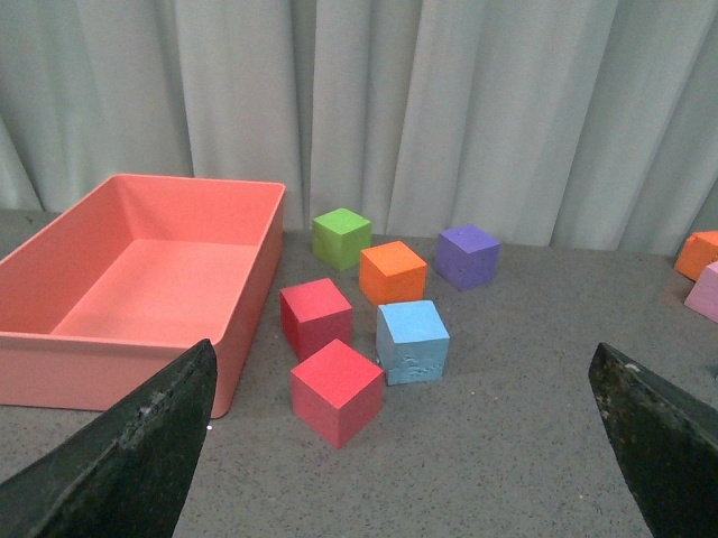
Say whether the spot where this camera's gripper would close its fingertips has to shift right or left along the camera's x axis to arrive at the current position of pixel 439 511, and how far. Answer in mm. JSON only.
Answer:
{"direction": "right", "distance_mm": 54}

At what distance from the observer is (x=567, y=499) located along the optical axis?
1.208ft

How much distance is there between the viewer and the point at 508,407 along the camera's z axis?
1.462ft

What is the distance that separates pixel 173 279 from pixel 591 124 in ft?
2.038

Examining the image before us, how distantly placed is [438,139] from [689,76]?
34.0 cm

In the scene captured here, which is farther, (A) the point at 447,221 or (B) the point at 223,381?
(A) the point at 447,221

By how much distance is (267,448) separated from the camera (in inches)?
15.42

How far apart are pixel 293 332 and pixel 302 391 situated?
0.092 meters

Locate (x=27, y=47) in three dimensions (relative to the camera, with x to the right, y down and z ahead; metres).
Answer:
(-0.460, -0.318, 0.619)

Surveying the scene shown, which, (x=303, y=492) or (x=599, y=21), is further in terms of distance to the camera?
(x=599, y=21)

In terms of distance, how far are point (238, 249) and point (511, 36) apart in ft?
1.533

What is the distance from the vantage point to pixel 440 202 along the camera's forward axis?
0.688 metres

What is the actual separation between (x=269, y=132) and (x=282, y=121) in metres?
0.026

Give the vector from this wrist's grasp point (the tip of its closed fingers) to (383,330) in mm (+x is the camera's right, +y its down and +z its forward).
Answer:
(15, 38, 360)

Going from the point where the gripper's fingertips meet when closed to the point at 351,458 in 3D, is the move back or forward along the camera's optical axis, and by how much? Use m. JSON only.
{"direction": "forward", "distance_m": 0.286}

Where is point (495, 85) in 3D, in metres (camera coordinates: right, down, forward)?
(0.184, -0.255, 0.598)

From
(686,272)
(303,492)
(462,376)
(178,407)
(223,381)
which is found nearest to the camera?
(178,407)

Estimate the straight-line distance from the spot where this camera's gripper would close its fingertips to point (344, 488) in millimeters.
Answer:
306

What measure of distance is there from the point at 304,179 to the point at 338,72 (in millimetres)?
179

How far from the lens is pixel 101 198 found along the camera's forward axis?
586 mm

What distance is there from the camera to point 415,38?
57.7cm

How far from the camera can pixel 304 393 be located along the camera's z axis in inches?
15.44

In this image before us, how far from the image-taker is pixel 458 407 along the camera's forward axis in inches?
17.40

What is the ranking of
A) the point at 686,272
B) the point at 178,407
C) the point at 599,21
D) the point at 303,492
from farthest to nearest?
the point at 686,272 > the point at 599,21 > the point at 303,492 > the point at 178,407

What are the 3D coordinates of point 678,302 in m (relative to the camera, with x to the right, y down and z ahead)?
(0.449, 0.037, 0.622)

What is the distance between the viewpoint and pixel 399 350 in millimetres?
432

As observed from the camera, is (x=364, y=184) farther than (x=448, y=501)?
Yes
